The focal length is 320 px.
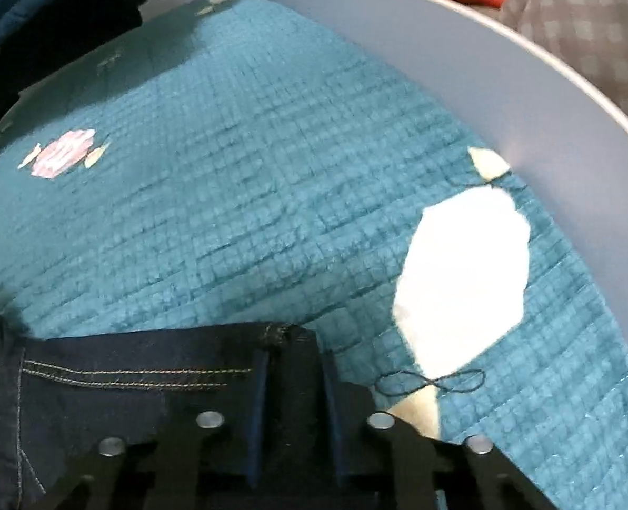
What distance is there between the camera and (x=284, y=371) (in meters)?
0.117

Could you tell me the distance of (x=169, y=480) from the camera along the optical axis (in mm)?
51

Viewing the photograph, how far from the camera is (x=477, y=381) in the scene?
0.400 ft

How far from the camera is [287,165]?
192 mm

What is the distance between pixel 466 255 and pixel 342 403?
0.335ft

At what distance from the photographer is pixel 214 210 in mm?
182

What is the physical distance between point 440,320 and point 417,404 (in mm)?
39

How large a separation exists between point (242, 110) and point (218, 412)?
214 millimetres

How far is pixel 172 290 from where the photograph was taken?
159mm

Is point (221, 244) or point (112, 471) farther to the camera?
point (221, 244)

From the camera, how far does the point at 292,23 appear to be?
11.76 inches

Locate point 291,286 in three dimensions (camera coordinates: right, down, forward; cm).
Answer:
(-1.0, 1.5, 15.4)

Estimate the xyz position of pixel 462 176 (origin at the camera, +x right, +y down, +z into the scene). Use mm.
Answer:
(87, -47, 173)

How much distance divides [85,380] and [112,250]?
85 millimetres

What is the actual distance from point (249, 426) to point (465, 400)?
0.095 metres

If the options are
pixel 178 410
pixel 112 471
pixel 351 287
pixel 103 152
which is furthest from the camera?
pixel 103 152

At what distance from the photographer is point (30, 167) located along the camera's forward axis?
0.254 meters

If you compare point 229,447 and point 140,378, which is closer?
point 229,447

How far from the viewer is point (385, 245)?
6.25 inches

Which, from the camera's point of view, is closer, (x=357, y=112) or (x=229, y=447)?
(x=229, y=447)

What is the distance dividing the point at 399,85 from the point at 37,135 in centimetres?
43.0

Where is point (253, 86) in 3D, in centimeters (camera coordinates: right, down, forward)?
(-4.7, -14.1, 24.1)

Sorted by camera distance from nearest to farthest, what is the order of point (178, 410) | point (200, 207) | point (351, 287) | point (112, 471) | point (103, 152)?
1. point (112, 471)
2. point (178, 410)
3. point (351, 287)
4. point (200, 207)
5. point (103, 152)
